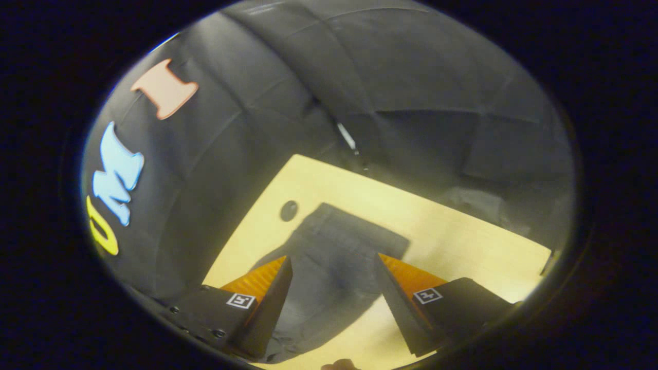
| the table at x=462, y=242 distance from viewpoint | 0.17 meters |
| distance the table at x=462, y=242 to the spot at x=264, y=290 | 0.26 meters |
| distance camera to the spot at x=213, y=240 | 0.48 meters |
| camera depth of the spot at x=391, y=200 | 0.26 meters |
